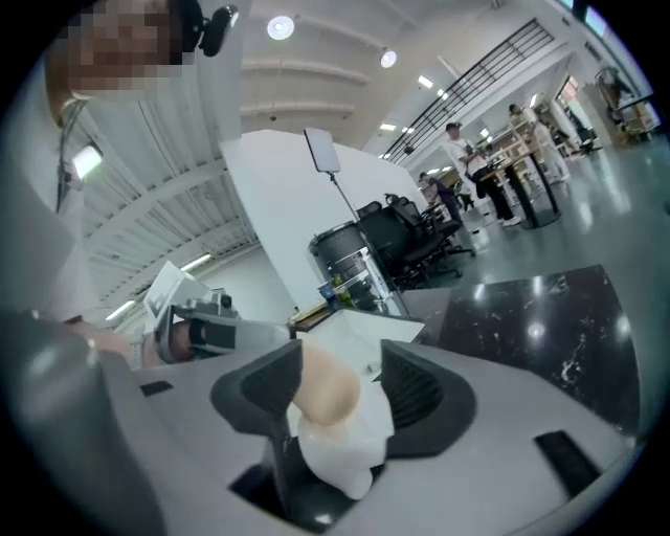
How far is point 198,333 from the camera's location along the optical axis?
0.111m

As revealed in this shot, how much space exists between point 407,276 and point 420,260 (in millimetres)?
730

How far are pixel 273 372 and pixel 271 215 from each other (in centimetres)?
138.0

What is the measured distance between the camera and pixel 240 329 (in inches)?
4.64

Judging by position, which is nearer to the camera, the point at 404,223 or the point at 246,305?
the point at 404,223

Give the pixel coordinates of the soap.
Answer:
(321, 393)

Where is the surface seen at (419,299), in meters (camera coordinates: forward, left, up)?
(0.355, -0.202, -0.089)

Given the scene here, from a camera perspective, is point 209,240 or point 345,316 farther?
point 209,240

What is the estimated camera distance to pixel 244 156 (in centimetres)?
122.7

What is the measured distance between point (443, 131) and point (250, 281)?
6.968 meters

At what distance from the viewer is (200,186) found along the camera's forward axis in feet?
5.593

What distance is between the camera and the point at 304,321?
2.447ft

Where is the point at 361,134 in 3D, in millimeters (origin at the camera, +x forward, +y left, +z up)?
(5519, -1057, 5442)

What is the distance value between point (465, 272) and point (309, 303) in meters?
1.476

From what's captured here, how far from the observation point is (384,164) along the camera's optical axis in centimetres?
322.6

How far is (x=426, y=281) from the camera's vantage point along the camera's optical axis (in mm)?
1406

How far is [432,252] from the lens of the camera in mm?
1205

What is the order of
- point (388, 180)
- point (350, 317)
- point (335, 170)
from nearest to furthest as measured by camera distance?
point (350, 317)
point (335, 170)
point (388, 180)
